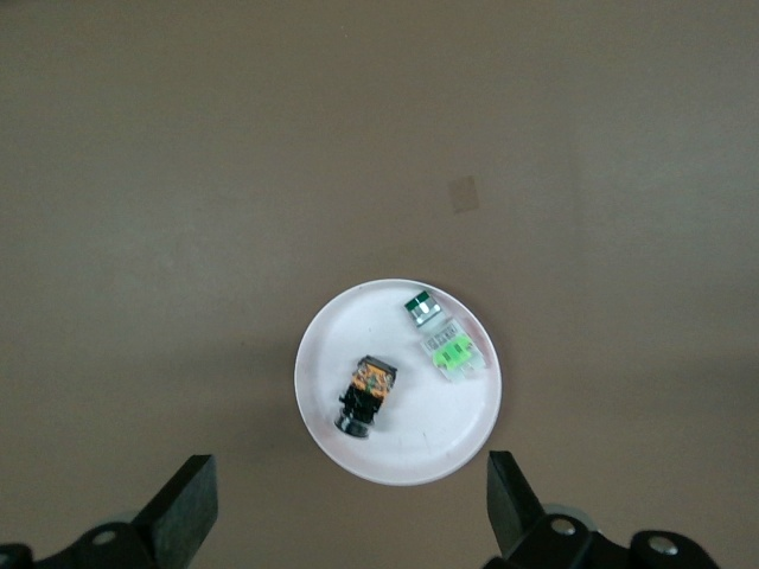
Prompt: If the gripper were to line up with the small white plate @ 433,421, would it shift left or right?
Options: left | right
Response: right

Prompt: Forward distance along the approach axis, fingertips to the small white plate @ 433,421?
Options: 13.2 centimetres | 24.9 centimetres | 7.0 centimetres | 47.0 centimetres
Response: 24.9 centimetres

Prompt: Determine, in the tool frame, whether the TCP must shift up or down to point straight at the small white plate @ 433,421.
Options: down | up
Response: down

